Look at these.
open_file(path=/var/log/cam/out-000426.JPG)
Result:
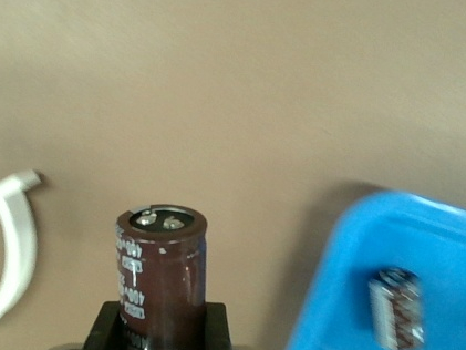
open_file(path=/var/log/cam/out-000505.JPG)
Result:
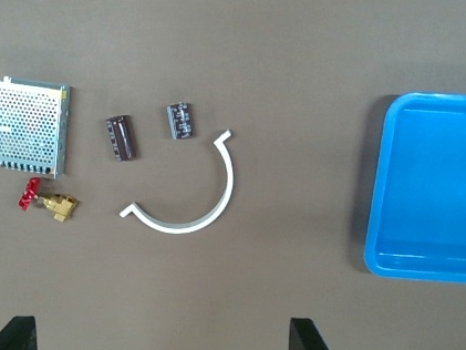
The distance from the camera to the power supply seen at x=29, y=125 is 567 mm.
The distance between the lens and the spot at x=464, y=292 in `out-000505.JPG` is 691 mm.
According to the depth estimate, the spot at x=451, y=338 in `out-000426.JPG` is 311 mm from the camera.
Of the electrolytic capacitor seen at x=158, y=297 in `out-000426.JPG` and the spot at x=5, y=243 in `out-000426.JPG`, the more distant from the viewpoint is the spot at x=5, y=243 in `out-000426.JPG`.
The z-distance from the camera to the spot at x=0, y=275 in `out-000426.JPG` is 318 mm.
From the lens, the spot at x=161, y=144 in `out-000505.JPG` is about 618 mm away.
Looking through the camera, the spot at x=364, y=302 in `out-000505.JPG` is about 685 mm away.
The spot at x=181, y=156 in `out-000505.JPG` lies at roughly 624 mm from the camera.
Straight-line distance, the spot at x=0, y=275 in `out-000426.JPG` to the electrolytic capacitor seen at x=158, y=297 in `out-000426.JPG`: 249 mm.
